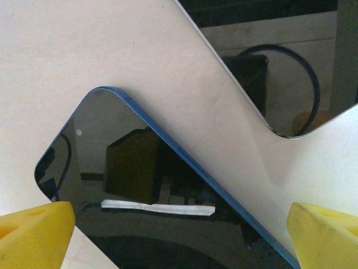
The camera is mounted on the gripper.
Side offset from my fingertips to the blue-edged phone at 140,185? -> Left: 0.7 inches
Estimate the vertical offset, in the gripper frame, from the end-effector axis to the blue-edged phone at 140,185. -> Up: 0.2 inches
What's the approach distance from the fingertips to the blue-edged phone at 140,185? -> 0.5 inches
